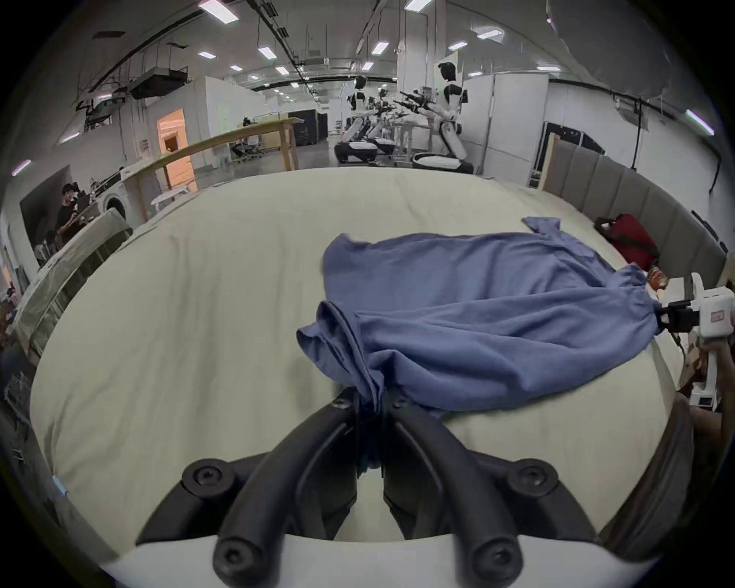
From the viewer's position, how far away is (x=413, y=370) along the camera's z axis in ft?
0.434

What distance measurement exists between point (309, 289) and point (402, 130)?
425.4 cm

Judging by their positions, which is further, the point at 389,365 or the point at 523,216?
the point at 523,216

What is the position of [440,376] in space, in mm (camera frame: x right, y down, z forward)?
(51, 57, 140)

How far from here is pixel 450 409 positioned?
0.131 m

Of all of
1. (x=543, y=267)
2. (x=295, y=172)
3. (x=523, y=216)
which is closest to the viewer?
(x=543, y=267)

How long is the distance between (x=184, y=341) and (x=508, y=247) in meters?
0.471

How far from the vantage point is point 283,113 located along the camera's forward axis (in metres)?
4.859

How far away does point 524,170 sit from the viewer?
1945mm

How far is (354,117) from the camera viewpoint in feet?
8.826

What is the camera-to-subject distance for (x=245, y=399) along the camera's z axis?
14.2 centimetres

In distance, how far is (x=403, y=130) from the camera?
10.275 feet

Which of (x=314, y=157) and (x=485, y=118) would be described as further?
(x=314, y=157)

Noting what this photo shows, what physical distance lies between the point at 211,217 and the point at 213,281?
1.066 feet

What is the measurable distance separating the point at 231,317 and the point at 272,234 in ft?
0.628

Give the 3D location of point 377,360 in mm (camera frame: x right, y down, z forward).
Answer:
(6, 41, 132)

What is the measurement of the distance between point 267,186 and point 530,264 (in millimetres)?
745

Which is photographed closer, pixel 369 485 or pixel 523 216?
pixel 369 485

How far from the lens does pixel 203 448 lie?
0.343 feet

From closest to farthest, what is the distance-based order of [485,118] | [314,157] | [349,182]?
[349,182] < [485,118] < [314,157]

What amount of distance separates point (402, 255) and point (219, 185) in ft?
3.222

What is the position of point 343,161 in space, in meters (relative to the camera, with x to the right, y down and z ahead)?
(-0.389, -2.166, 3.110)

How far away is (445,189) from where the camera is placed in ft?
1.937
